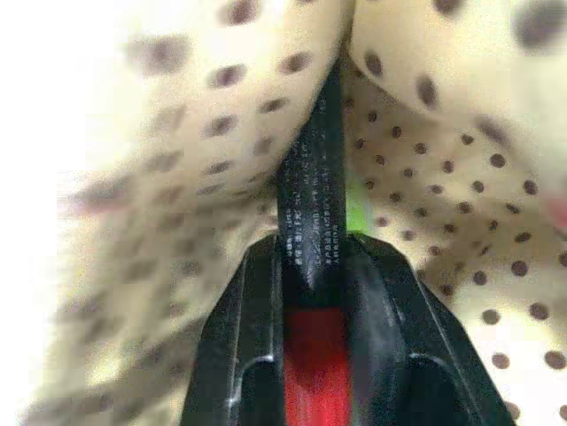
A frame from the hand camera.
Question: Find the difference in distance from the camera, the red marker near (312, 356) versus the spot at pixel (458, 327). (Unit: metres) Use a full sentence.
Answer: The difference in camera distance, the red marker near (312, 356) minus the spot at pixel (458, 327), is 0.022 m.

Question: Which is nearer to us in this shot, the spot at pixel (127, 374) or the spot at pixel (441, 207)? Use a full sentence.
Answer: For the spot at pixel (127, 374) versus the spot at pixel (441, 207), closer to the camera is the spot at pixel (127, 374).

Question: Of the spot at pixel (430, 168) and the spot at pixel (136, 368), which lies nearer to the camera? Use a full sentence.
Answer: Measured from the camera, the closer of the spot at pixel (430, 168) and the spot at pixel (136, 368) is the spot at pixel (136, 368).

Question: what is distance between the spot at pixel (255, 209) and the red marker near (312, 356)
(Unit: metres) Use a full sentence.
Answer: As the crow flies, the spot at pixel (255, 209) to the red marker near (312, 356) is 0.045 m.

